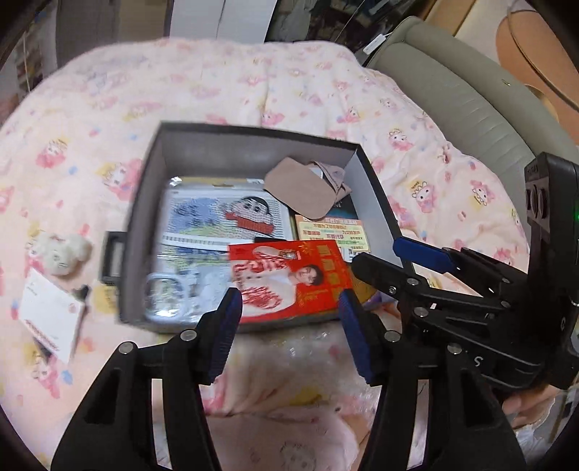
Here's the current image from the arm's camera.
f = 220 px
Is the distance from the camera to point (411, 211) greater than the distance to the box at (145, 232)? yes
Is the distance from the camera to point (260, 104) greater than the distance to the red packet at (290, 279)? yes
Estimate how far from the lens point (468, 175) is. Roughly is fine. Somewhere near 43 centimeters.
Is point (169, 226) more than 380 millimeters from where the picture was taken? no
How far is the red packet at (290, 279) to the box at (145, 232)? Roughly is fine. I'd say 16 centimeters.
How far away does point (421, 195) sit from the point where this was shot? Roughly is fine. Close to 44 centimeters.
